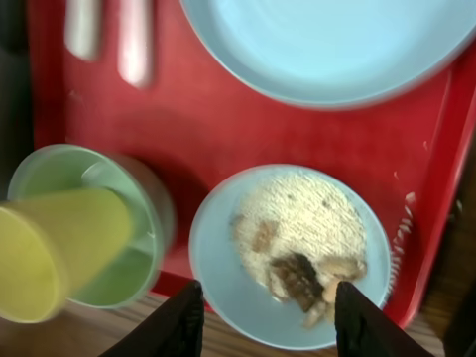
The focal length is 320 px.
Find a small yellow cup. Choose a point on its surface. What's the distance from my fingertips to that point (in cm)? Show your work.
Where the fingertips would meet: at (267, 295), depth ≈ 9.5 cm
Small yellow cup: at (52, 243), depth ≈ 17.8 cm
Ahead = object depth − fingertip depth = 17.8 − 9.5 = 8.3 cm
Right of the fingertips ≈ -12.1 cm
Down from the fingertips ≈ 0.2 cm
Total distance = √(ahead² + right² + down²) = √(8.3² + (-12.1)² + 0.2²) = 14.7 cm
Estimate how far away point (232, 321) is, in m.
0.209
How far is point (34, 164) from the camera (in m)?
0.218
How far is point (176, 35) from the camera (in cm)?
22.1
